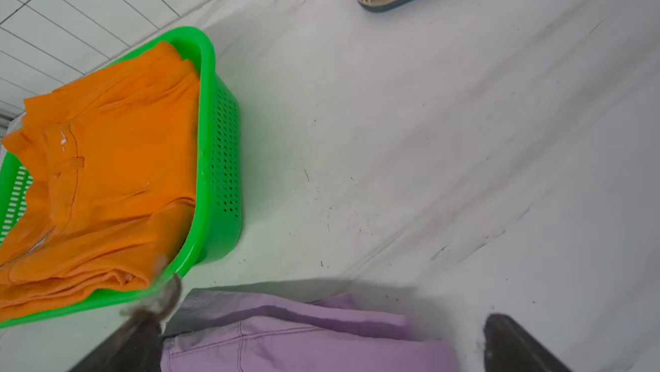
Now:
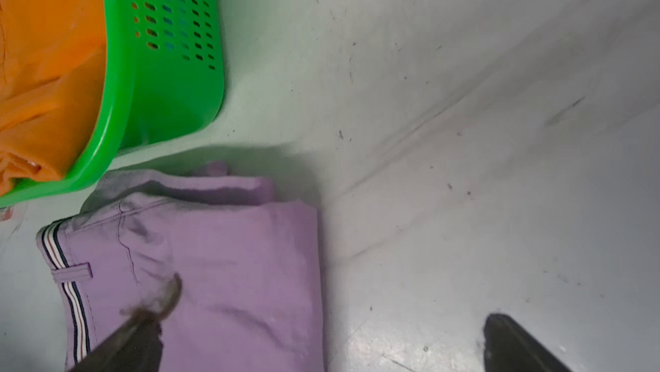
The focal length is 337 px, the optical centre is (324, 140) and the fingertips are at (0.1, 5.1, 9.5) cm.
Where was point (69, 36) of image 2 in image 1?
[144, 191]
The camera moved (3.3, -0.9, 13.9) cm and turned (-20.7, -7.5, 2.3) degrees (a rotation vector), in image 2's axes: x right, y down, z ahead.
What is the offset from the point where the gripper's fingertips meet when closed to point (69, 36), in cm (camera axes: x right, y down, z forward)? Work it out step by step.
Match in image 1: (144, 191)
Lens distortion: small
Corrected for the turn = (144, 191) rotated by (20.7, 7.5, -2.3) degrees = (196, 74)
Parallax in x = 196 - 69 = 127 px
Pixels from centre = 196 - 324 = -128 px
Depth = (focal length · move right - pixels from centre · move ahead) / parallax = (337 · 3.3 - (-128) · 13.9) / 127 = (1112.1 - (-1779.2)) / 127 = 2891.3 / 127 = 22.8 cm
Right of the camera ≈ -17.3 cm
Down from the camera ≈ -6.6 cm
Offset = (right, down, depth) - fingertips = (-17.3, -6.6, 22.8) - (0.1, 5.1, 9.5) = (-17.4, -11.7, 13.3) cm
Between the fingers? no
